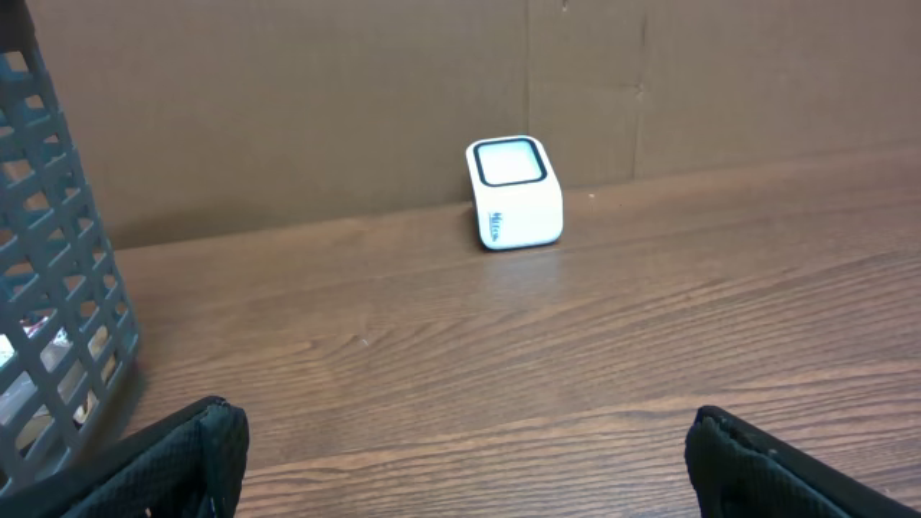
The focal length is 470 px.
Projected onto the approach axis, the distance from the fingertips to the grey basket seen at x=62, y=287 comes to 159 millimeters.
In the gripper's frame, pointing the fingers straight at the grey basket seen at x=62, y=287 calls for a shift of 228 millimeters to the left and 58 millimeters down.
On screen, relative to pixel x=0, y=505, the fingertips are higher.
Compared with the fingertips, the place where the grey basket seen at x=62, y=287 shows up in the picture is higher.
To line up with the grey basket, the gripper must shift left.
